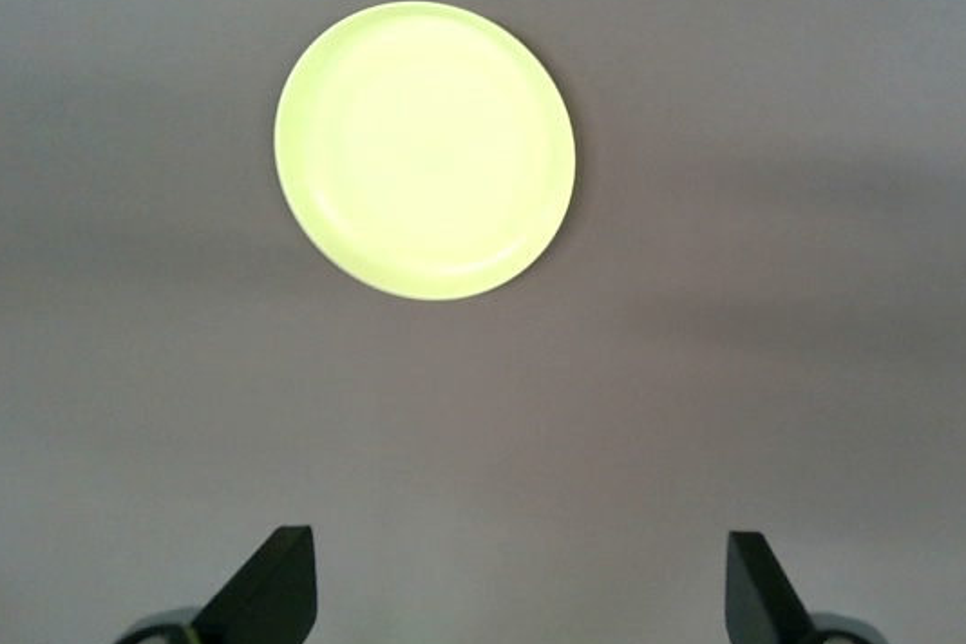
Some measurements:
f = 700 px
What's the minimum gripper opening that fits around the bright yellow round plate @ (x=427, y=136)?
It's about 18.5 centimeters across.
